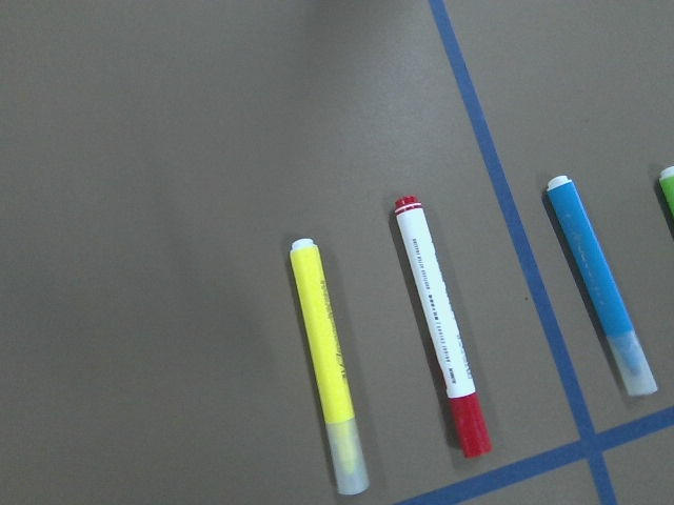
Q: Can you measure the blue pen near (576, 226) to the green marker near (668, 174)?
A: 7.9 centimeters
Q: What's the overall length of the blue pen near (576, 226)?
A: 13.0 centimeters
